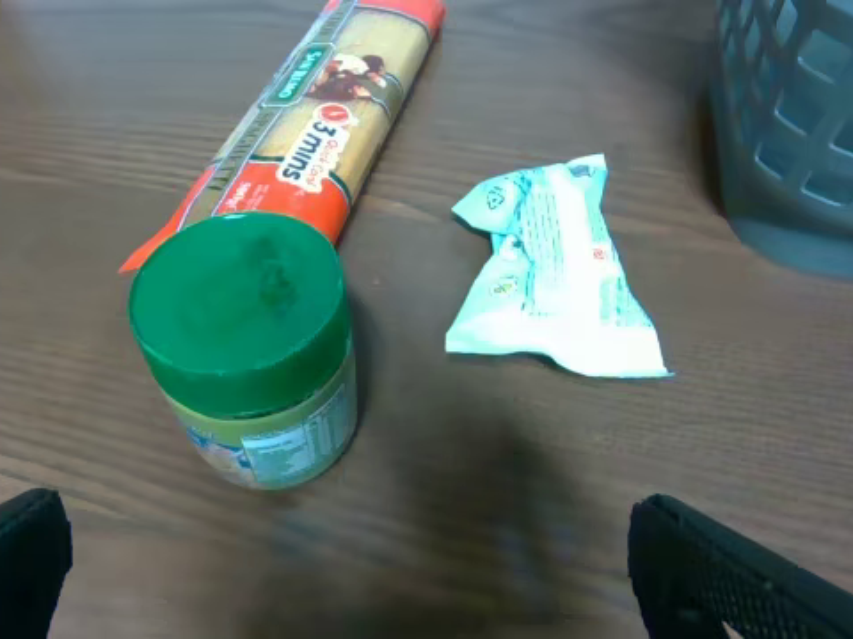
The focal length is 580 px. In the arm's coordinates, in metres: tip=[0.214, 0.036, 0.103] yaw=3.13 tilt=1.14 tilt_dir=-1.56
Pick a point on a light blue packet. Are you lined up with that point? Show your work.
Light blue packet: at (557, 267)
Going straight down, the gripper lands: below the image
Offset right in the image ≈ 0.080 m
Offset up in the image ≈ 0.126 m
Image right, in the arm's axes = (cos(yaw), sin(yaw)) = (cos(3.13), sin(3.13)) = (-1.000, 0.012)
Image up, in the arm's axes = (-sin(yaw), cos(yaw)) = (-0.012, -1.000)
Move = offset right × image right + offset up × image up = 0.080 × (-1.000, 0.012) + 0.126 × (-0.012, -1.000) = (-0.082, -0.125) m
Target = tip + move = (0.214, 0.036) + (-0.082, -0.125) = (0.132, -0.089) m
Length of the move = √((-0.082)² + (-0.125)²) = 0.149 m
Lined up (within 0.02 m)? 0.149 ≥ 0.02, so no
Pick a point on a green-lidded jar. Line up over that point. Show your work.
Green-lidded jar: at (246, 347)
Going straight down, the gripper lands: below the image
Offset right in the image ≈ -0.029 m
Offset up in the image ≈ 0.061 m
Image right, in the arm's axes = (cos(yaw), sin(yaw)) = (cos(3.13), sin(3.13)) = (-1.000, 0.012)
Image up, in the arm's axes = (-sin(yaw), cos(yaw)) = (-0.012, -1.000)
Move = offset right × image right + offset up × image up = -0.029 × (-1.000, 0.012) + 0.061 × (-0.012, -1.000) = (0.028, -0.061) m
Target = tip + move = (0.214, 0.036) + (0.028, -0.061) = (0.242, -0.025) m
Length of the move = √(0.028² + (-0.061)²) = 0.067 m
Already lined up (within 0.02 m)? 0.067 ≥ 0.02, so no
